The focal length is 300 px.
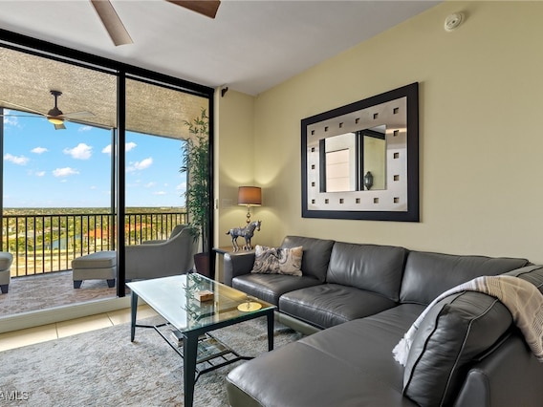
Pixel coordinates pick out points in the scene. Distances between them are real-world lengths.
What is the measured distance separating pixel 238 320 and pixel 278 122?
2797mm

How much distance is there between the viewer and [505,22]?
2047 millimetres

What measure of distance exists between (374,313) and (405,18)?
7.99 ft

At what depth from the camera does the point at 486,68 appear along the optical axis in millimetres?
2136

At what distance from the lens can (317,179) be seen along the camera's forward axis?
3349mm

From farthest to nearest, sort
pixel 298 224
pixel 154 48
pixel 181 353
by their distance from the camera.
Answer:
pixel 298 224 > pixel 154 48 > pixel 181 353

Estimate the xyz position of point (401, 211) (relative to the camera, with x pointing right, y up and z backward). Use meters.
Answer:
(1.14, -0.07, -2.59)

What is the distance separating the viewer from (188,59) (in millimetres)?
3218

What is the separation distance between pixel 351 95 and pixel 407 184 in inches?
44.1

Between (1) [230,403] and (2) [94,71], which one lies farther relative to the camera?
(2) [94,71]

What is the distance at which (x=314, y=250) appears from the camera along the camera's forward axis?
3.02 meters

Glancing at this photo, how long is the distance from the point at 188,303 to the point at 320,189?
1908 mm

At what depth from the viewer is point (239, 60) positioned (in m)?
3.25

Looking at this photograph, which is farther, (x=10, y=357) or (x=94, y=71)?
(x=94, y=71)

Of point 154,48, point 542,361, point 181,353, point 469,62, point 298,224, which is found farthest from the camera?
point 298,224

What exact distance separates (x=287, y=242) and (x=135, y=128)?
2298mm

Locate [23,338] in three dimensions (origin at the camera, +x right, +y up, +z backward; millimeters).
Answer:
(-2133, -1162, -2528)

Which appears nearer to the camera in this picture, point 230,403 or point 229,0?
point 230,403

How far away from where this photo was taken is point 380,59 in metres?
2.77

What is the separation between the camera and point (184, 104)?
4.02 m

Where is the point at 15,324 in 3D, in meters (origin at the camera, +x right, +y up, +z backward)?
(-2.34, -1.11, -2.69)

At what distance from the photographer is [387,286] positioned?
234 cm

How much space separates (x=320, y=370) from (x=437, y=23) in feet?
8.76
